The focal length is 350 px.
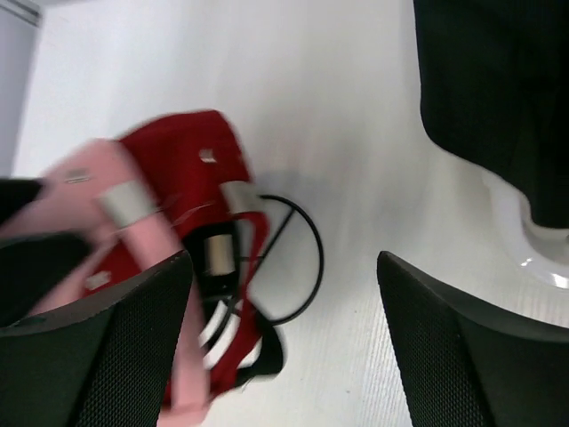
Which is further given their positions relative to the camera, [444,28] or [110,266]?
[444,28]

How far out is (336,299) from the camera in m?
0.350

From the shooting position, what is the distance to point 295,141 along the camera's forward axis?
389 millimetres

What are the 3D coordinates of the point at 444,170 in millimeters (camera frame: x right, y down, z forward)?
(145, -38, 319)

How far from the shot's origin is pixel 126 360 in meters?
0.092

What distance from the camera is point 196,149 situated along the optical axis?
18.0 cm

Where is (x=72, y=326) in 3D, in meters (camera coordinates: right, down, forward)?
(-0.043, 0.023, 0.071)

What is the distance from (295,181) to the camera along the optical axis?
0.383 m

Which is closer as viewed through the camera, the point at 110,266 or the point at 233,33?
the point at 110,266

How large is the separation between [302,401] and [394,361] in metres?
0.106

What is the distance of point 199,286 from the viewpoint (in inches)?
6.84

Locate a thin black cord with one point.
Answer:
(321, 258)

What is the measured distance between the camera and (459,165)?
31.5 cm

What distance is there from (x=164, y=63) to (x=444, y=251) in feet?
1.423

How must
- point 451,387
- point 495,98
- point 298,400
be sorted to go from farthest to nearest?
point 298,400, point 495,98, point 451,387

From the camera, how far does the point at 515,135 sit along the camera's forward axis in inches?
8.16

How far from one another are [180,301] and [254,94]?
1.093 ft

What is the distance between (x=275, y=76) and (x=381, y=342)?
31.0 cm
